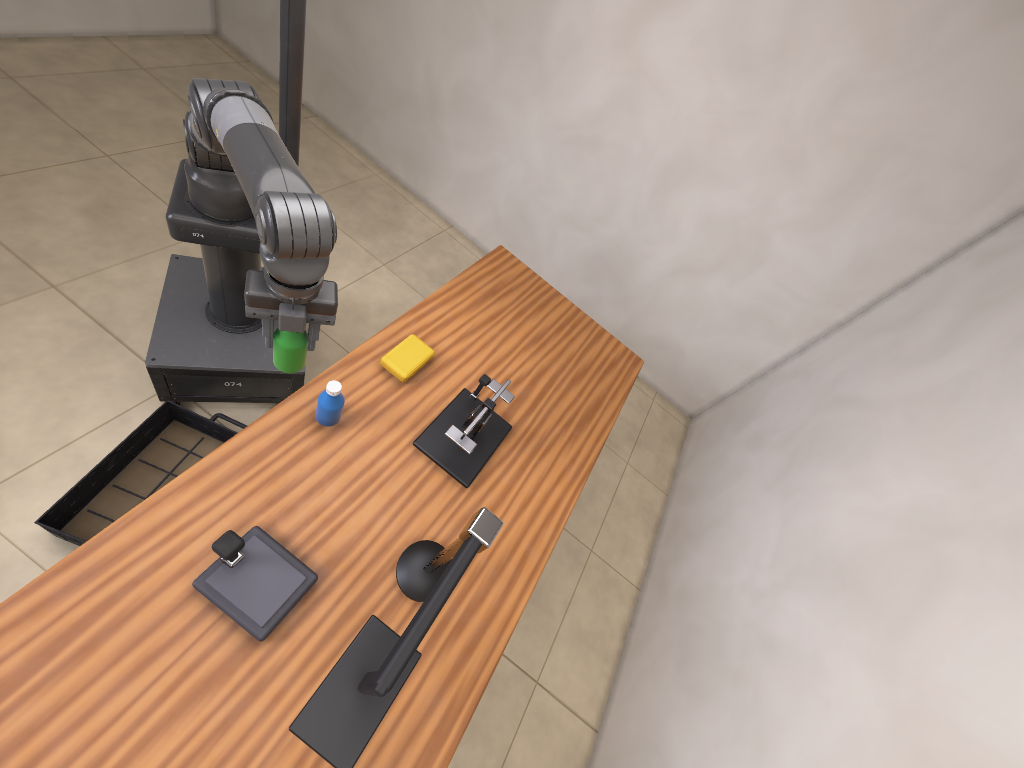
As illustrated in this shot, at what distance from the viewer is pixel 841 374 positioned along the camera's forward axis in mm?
1851

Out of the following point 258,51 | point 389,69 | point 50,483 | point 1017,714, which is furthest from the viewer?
point 258,51

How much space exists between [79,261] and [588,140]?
233.2cm

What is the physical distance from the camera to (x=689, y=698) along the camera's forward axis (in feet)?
4.497

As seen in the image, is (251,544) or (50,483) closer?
(251,544)

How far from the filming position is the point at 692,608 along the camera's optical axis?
1.638m

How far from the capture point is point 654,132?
2.027 m

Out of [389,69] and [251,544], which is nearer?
[251,544]

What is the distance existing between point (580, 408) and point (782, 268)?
58.54 inches

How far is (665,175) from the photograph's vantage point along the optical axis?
2.110m

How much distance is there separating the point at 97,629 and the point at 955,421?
6.804 ft

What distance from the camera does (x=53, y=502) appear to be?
1302 mm

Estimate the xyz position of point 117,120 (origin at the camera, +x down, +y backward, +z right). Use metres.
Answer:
(-1.353, -2.167, -2.025)

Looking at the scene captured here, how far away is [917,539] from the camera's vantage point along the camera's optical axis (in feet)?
3.659

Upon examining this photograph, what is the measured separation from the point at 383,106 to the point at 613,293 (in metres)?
1.844

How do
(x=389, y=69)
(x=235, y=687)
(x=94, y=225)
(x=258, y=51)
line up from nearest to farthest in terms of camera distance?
(x=235, y=687) < (x=94, y=225) < (x=389, y=69) < (x=258, y=51)

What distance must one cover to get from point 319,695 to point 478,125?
2645 mm

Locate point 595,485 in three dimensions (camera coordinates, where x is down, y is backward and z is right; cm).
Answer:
(53.7, -223.2, 44.1)

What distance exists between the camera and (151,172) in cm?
208.8

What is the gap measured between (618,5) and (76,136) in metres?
2.586

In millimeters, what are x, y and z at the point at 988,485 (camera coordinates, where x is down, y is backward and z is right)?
(255, -1061, 1197)

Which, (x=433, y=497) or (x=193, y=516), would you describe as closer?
(x=193, y=516)

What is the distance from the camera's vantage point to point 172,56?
259.8 centimetres
